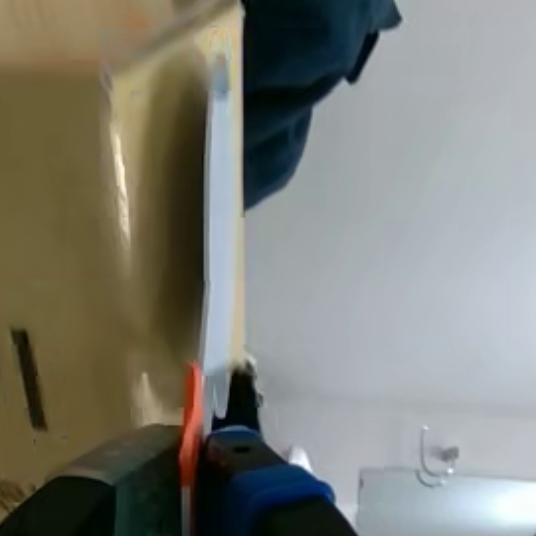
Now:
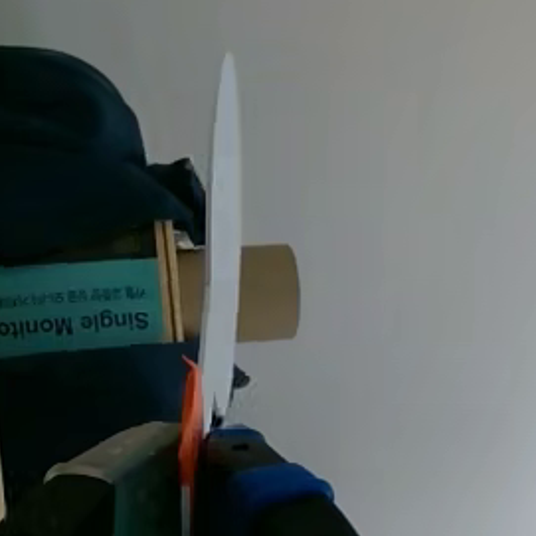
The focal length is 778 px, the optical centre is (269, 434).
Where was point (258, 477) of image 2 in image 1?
on the gripper
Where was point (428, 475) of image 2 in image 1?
[531, 180]
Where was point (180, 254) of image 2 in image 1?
out of view
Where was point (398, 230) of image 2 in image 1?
out of view
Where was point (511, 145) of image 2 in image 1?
out of view
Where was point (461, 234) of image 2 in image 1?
out of view
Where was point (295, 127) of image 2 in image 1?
out of view
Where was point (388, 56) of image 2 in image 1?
out of view
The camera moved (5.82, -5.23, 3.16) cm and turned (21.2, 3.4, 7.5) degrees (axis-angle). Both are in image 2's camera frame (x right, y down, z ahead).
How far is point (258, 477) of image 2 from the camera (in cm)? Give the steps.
In image 1: it moves with the camera, so can't triangulate
Estimated depth: about 10.4 cm
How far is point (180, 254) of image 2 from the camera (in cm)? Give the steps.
In image 1: out of view, so can't triangulate
Estimated depth: about 60.9 cm
